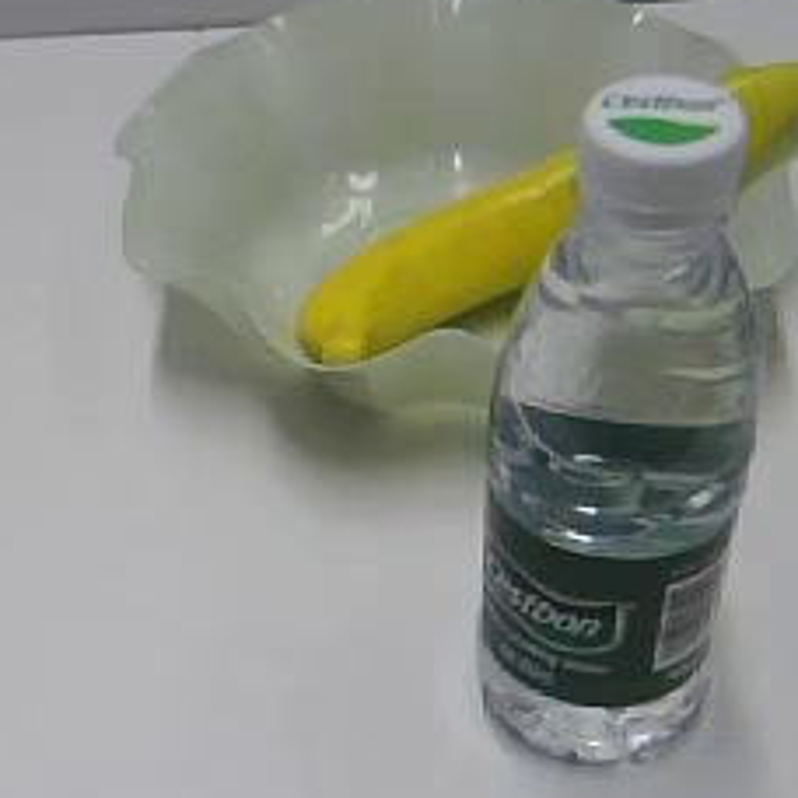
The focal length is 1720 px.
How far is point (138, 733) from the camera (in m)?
0.454
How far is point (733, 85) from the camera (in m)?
0.533
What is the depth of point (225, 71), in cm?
58.9
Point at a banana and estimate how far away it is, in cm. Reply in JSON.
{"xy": [481, 246], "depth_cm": 53.8}
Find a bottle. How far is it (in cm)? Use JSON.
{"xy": [628, 386], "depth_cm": 35.2}
